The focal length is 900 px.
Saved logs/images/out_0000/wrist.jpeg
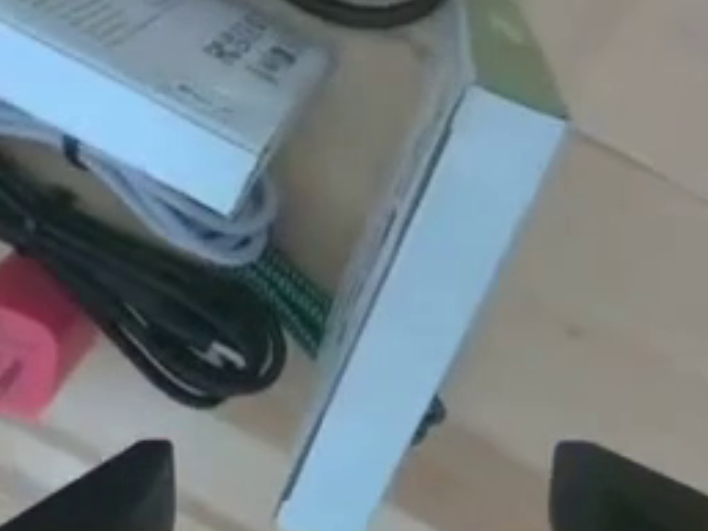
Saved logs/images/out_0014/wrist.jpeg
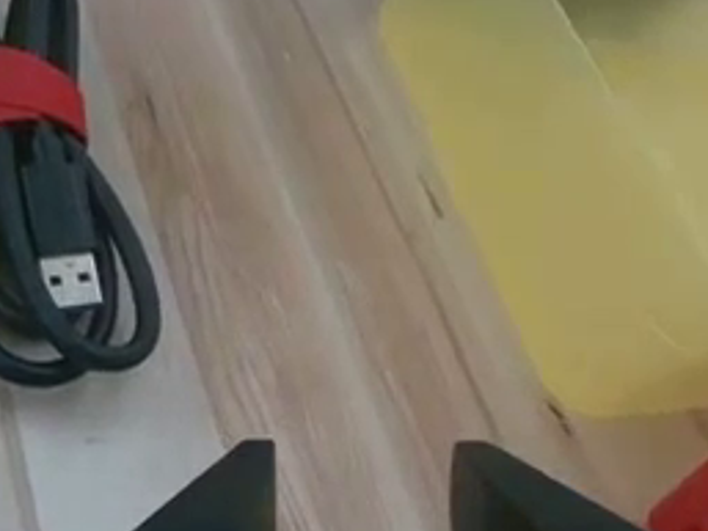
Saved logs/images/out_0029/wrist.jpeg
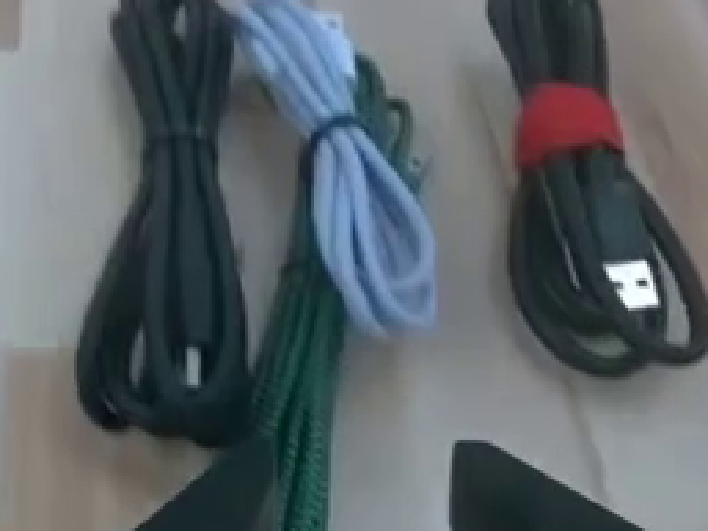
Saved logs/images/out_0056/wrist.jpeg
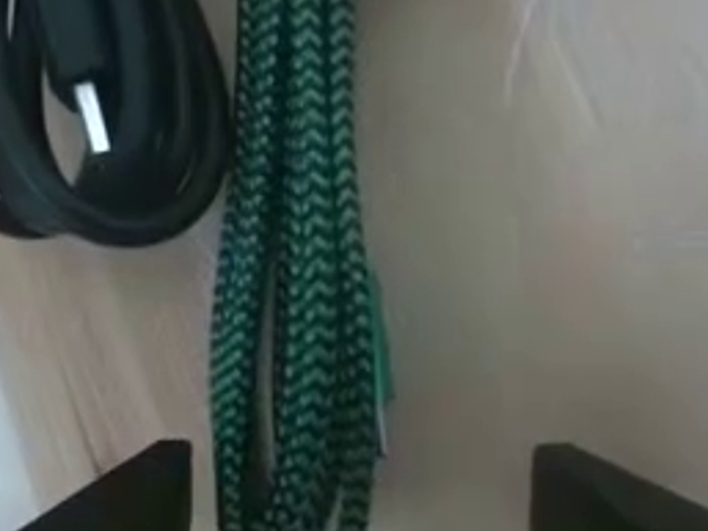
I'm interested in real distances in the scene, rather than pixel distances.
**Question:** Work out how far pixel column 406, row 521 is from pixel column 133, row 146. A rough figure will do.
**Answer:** The distance from pixel column 406, row 521 to pixel column 133, row 146 is 6 cm.

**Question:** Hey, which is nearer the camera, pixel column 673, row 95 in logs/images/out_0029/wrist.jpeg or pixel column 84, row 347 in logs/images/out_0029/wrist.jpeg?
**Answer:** Of pixel column 673, row 95 in logs/images/out_0029/wrist.jpeg and pixel column 84, row 347 in logs/images/out_0029/wrist.jpeg, the camera is closer to pixel column 84, row 347 in logs/images/out_0029/wrist.jpeg.

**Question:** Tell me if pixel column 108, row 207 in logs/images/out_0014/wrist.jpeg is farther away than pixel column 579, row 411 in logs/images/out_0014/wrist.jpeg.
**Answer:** no

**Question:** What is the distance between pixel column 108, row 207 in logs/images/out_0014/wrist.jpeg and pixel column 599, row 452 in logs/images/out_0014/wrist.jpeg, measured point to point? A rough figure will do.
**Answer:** As the crow flies, pixel column 108, row 207 in logs/images/out_0014/wrist.jpeg to pixel column 599, row 452 in logs/images/out_0014/wrist.jpeg is 15 cm.

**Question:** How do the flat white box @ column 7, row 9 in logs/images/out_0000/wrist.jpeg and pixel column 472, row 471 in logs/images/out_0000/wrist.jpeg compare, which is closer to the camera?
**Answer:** Comparing the flat white box @ column 7, row 9 in logs/images/out_0000/wrist.jpeg and pixel column 472, row 471 in logs/images/out_0000/wrist.jpeg, the smaller distance from the camera belongs to the flat white box @ column 7, row 9 in logs/images/out_0000/wrist.jpeg.

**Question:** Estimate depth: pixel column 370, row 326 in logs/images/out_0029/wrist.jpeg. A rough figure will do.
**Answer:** Pixel column 370, row 326 in logs/images/out_0029/wrist.jpeg sits 19 cm from the camera.

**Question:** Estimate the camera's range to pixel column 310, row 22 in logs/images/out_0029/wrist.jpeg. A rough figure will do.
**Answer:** The estimated depth of pixel column 310, row 22 in logs/images/out_0029/wrist.jpeg from the camera is 23 cm.

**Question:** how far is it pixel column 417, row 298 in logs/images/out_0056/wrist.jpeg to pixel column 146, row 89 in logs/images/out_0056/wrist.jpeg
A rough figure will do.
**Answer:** From pixel column 417, row 298 in logs/images/out_0056/wrist.jpeg to pixel column 146, row 89 in logs/images/out_0056/wrist.jpeg it is 4 cm.

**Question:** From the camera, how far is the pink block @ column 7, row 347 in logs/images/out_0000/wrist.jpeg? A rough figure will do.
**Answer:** The distance between the lens and the pink block @ column 7, row 347 in logs/images/out_0000/wrist.jpeg is 24 cm.

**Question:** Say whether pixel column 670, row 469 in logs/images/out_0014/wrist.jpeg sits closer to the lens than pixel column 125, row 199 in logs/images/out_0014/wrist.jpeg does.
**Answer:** no

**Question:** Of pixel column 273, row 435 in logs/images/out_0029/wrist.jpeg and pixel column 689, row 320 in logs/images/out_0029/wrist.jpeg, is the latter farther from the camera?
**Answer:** yes

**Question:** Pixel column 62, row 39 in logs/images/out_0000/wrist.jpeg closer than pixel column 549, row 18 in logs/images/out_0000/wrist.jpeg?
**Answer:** yes

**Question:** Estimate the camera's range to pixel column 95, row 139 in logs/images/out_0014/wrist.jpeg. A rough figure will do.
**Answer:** Pixel column 95, row 139 in logs/images/out_0014/wrist.jpeg has a depth from the camera of 23 cm.

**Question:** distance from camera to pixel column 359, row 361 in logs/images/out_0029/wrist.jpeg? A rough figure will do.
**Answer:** The camera is separated from pixel column 359, row 361 in logs/images/out_0029/wrist.jpeg by 21 cm.

